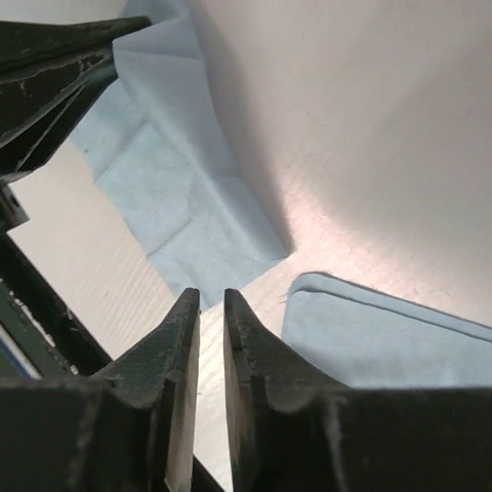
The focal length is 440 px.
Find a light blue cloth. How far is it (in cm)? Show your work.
Position in the image: (168, 132)
Endpoints: (115, 40), (221, 300)
Apparent size = √((221 − 115)² + (300 − 40)²) = 281 px
Real size ≈ 12.4 cm
Depth = focal length × real size ÷ apparent size = 440 × 12.4 ÷ 281 = 19.4 cm
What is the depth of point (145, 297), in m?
0.252
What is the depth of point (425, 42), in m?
0.139
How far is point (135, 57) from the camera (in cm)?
16.8
